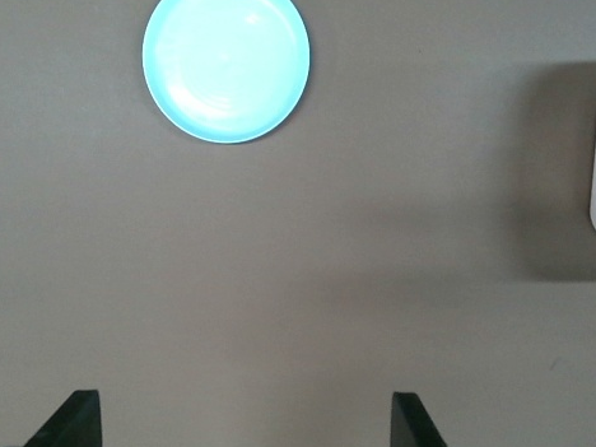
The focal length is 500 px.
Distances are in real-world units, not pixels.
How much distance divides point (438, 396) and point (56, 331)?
1.612 ft

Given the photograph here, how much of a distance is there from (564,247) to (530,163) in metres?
0.112

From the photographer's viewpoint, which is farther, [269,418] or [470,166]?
[269,418]

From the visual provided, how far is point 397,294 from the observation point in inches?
24.01

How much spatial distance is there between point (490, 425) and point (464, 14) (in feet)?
1.659

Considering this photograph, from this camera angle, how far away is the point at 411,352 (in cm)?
62.1

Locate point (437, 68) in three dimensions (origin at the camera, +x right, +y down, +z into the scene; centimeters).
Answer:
(15.8, -17.7, 57.1)

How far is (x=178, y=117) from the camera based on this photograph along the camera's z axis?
558 mm

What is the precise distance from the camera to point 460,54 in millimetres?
570

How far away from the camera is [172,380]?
61.7 centimetres

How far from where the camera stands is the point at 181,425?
62.7cm

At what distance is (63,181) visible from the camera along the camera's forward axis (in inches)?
22.72

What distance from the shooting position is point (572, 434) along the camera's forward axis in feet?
2.114

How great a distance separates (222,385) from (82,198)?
0.950 feet

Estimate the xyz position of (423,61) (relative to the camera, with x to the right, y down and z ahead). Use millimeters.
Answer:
(142, -184, 570)

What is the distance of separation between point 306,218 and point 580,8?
1.267ft

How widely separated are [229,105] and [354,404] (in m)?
0.402

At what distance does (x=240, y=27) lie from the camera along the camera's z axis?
55.3 cm

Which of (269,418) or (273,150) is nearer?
(273,150)

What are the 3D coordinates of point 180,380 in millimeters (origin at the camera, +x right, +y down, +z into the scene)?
(-150, 200, 618)

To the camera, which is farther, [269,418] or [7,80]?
[269,418]
